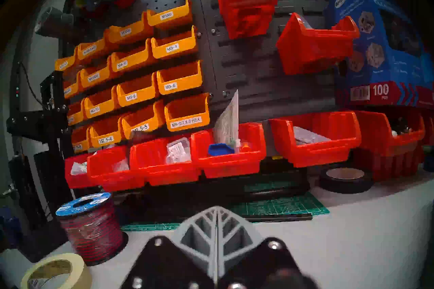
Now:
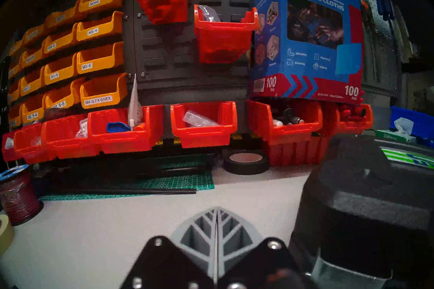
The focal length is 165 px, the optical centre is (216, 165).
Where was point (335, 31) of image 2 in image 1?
[414, 42]
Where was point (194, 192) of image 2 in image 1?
[310, 218]
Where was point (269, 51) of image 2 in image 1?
[371, 59]
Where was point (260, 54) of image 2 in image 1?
[356, 61]
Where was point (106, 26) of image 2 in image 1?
[188, 42]
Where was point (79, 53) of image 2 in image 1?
[158, 72]
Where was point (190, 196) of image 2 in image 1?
[307, 222]
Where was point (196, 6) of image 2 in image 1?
[294, 13]
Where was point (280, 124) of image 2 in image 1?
[395, 134]
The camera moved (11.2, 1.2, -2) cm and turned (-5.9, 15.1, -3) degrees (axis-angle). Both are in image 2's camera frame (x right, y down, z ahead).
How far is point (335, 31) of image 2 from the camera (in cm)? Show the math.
Match in image 1: (414, 42)
Lens distortion: too large to triangulate
Depth ≈ 21.6 cm
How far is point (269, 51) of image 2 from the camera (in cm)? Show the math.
Match in image 1: (371, 59)
Lens distortion: too large to triangulate
Depth ≈ 26.4 cm
